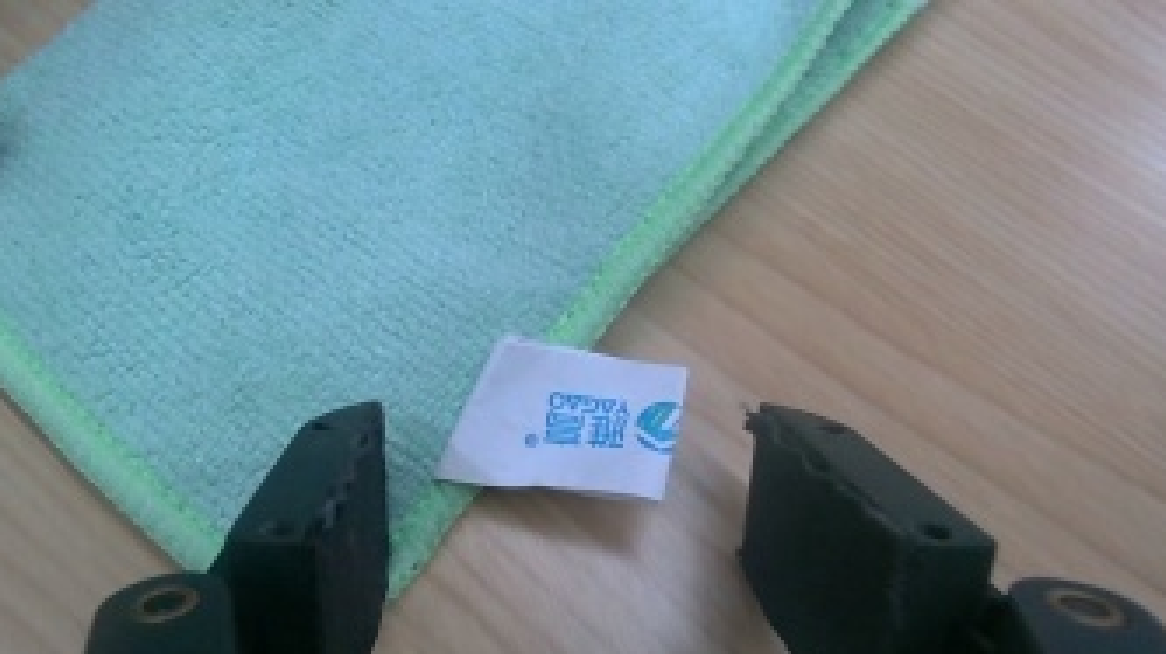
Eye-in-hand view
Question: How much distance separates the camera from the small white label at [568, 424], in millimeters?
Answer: 101 millimeters

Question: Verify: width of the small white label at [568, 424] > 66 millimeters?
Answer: no

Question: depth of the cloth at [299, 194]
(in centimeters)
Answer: 13.3 centimeters

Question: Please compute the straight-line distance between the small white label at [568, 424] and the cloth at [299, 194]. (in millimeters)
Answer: 68 millimeters

